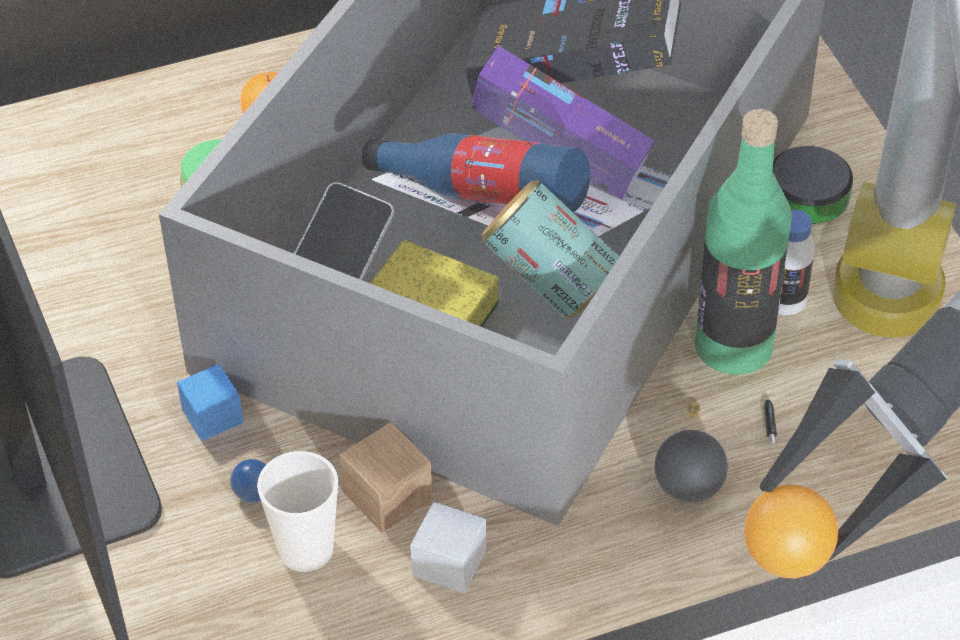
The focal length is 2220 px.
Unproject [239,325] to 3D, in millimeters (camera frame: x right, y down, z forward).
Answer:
(-221, 5, 2038)

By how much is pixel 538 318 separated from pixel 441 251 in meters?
0.132

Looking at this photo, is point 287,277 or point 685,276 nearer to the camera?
point 287,277

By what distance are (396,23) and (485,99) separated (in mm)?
166

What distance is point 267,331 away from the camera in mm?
2023

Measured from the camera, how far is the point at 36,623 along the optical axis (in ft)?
6.415

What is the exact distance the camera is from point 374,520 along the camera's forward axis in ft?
6.606

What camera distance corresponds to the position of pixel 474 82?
2178 mm

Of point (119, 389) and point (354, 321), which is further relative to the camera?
point (119, 389)

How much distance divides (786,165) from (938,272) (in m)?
0.214

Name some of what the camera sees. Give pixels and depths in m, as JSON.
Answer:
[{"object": "block", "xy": [210, 402], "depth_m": 2.059}, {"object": "bottle", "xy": [484, 167], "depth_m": 2.047}]

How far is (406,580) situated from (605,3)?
0.625m

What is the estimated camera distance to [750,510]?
5.759 feet

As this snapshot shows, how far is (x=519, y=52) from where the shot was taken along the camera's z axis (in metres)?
2.170

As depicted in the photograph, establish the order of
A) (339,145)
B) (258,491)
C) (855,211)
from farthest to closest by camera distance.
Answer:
(339,145), (855,211), (258,491)

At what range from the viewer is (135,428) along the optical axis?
209.6cm

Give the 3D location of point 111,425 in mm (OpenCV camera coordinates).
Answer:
(-346, 99, 2086)

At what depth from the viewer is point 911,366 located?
1.777 m
